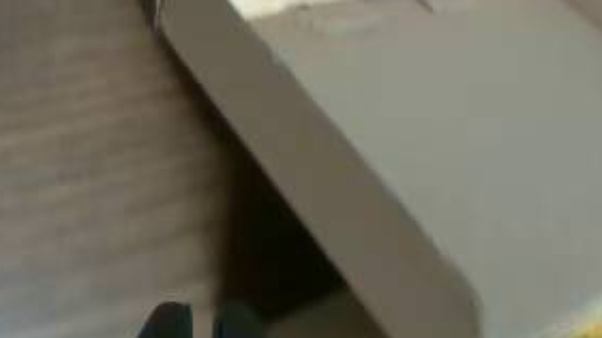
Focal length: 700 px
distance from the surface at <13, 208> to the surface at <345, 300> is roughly 125 millimeters
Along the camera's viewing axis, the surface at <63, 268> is 203 millimeters out.
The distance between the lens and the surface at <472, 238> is 196 millimeters.
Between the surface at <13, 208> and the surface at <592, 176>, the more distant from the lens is the surface at <592, 176>.
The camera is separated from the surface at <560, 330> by 190 millimeters.
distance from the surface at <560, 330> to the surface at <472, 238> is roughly 30 millimeters
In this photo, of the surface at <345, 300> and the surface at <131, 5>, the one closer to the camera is the surface at <131, 5>.
